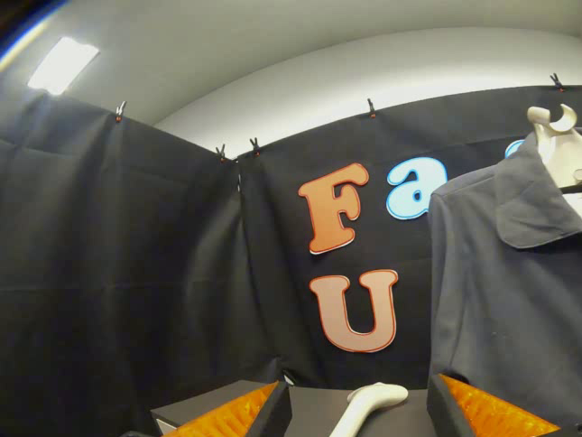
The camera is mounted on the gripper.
the surface at (501,380)-to-surface at (371,383) depth gap (metres): 0.663
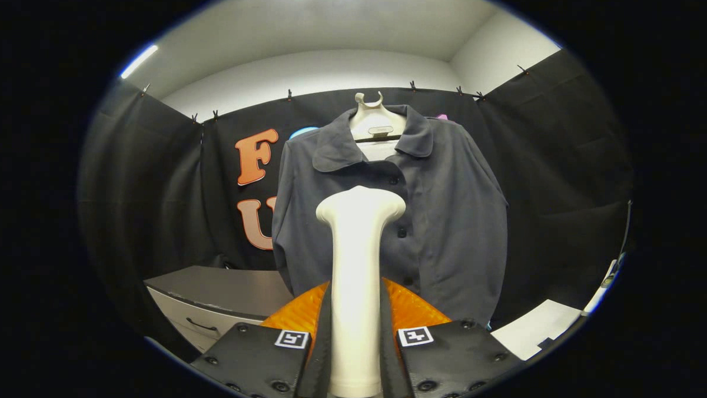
the surface at (367,337)-to-garment steamer at pixel (357,289) depth gap (metres): 0.028
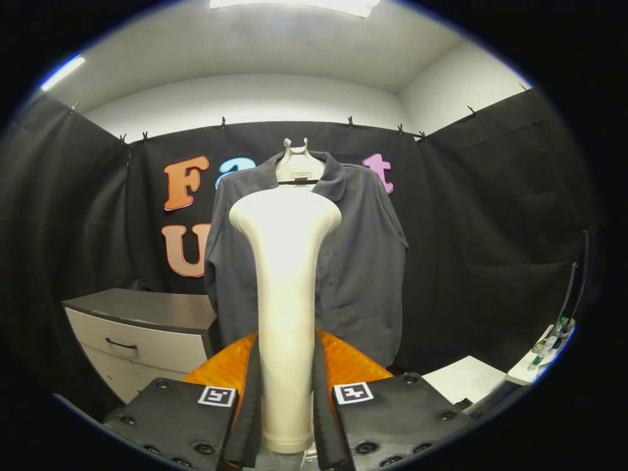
the garment steamer at pixel (285,288)-to-surface at (407,328) depth gap (metres): 1.073
